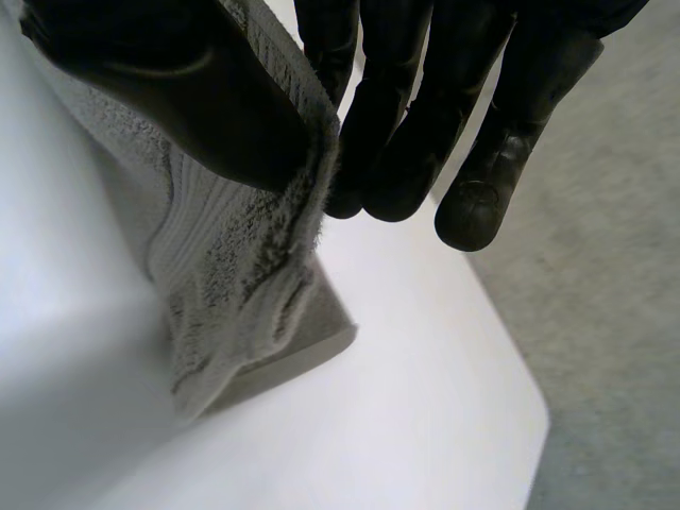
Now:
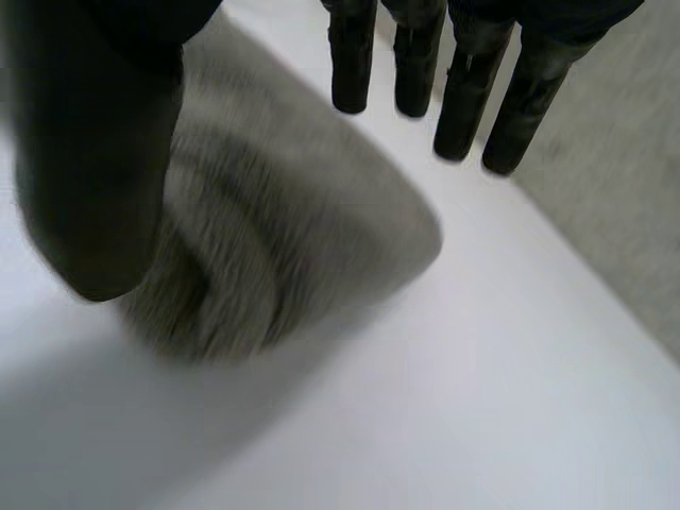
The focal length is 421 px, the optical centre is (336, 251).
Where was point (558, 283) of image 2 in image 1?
[428, 273]
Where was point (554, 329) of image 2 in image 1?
[402, 305]
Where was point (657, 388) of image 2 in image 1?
[485, 366]
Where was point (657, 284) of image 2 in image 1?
[518, 290]
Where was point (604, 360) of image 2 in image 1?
[441, 336]
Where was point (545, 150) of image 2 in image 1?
[455, 165]
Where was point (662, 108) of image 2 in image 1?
[542, 149]
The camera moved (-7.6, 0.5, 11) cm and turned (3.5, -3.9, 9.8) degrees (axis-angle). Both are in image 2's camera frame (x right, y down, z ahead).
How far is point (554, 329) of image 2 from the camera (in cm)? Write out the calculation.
Match in image 1: (402, 305)
Lens distortion: small
Without the rotation = (402, 305) rotated by (-3.5, 3.9, -9.8) degrees = (443, 317)
Disparity in x = 443 - 554 = -111 px
Pixels from centre = 443 - 336 = 107 px
Depth = (focal length * move right - pixels from centre * move ahead) / disparity = (421 * (-7.6) - 107 * 11) / (-111) = (-3199.6 - 1177) / (-111) = -4376.6 / (-111) = 39.4 cm
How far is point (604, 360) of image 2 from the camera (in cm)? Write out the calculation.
Match in image 1: (441, 336)
Lens distortion: small
Without the rotation = (441, 336) rotated by (-3.5, 3.9, -9.8) degrees = (489, 343)
Disparity in x = 489 - 604 = -115 px
Pixels from centre = 489 - 336 = 153 px
Depth = (focal length * move right - pixels from centre * move ahead) / disparity = (421 * (-7.6) - 153 * 11) / (-115) = (-3199.6 - 1683) / (-115) = -4882.6 / (-115) = 42.5 cm
